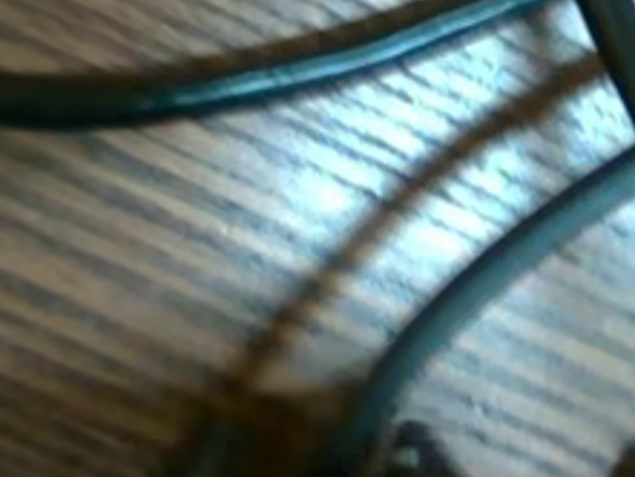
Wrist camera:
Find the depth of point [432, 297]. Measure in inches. 4in or so.
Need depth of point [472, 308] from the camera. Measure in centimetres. 10cm.
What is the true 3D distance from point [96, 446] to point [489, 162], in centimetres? Around 5cm.
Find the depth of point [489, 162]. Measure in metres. Roughly 0.10m from the viewpoint.
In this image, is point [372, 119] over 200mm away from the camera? no
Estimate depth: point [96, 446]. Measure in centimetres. Approximately 10cm.
